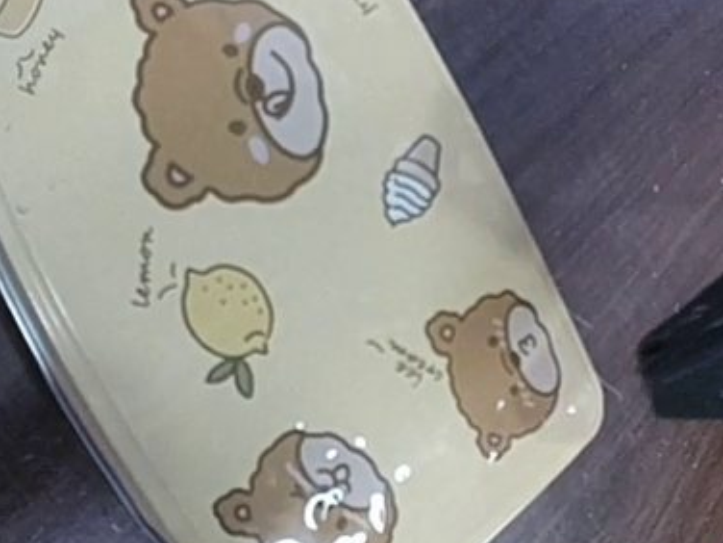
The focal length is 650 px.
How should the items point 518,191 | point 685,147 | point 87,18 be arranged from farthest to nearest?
point 685,147 > point 518,191 > point 87,18

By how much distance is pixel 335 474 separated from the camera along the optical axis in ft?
0.444

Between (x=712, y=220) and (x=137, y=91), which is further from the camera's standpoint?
(x=712, y=220)

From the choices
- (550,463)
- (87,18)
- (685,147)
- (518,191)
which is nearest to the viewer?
(87,18)

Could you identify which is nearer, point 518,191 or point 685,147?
point 518,191

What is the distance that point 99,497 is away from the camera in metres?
0.158

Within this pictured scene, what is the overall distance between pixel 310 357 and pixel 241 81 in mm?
63

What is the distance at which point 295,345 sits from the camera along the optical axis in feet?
0.447

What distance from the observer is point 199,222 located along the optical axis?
131 mm

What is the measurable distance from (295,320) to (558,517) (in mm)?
144

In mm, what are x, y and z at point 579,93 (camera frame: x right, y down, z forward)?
(92, -77, 260)

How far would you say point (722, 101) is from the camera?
0.314 m

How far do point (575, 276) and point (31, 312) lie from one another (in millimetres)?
194

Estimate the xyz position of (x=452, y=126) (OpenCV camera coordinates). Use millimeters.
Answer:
(23, -37, 162)

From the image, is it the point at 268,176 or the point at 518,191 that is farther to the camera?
the point at 518,191

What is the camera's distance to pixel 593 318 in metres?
0.242

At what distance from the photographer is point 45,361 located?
116mm

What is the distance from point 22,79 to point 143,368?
0.208 feet

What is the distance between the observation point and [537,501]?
21.7cm

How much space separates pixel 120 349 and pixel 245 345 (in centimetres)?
2.6

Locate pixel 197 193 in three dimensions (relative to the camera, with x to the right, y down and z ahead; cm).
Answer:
(-3.4, -1.6, 13.2)

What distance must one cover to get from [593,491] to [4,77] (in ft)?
0.767

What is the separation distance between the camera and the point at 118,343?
11.9 centimetres
